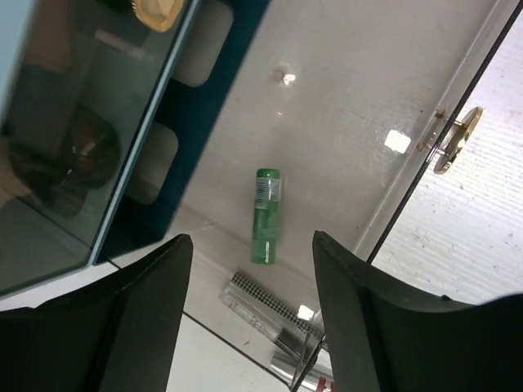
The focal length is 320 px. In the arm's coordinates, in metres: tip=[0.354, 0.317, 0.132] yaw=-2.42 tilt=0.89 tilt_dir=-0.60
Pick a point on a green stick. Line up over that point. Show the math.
Green stick: at (267, 216)
Going straight down, the gripper lands at: (295, 221)
Offset right in the picture ~ -0.019 m
Offset up in the picture ~ 0.005 m
Picture right, in the arm's axes = (cos(yaw), sin(yaw)) = (cos(-2.42), sin(-2.42)) = (-0.751, -0.661)
Picture up, in the arm's axes = (-sin(yaw), cos(yaw)) = (0.661, -0.751)
Move = offset right * picture right + offset up * picture up = -0.019 * (-0.751, -0.661) + 0.005 * (0.661, -0.751) = (0.018, 0.009) m
Goal = tip + move = (0.354, 0.317) + (0.018, 0.009) = (0.372, 0.326) m
Length of the move = sqrt(0.018**2 + 0.009**2) = 0.02012 m
Lined up before moving (within 0.02 m)? 0.02012 >= 0.02, so no
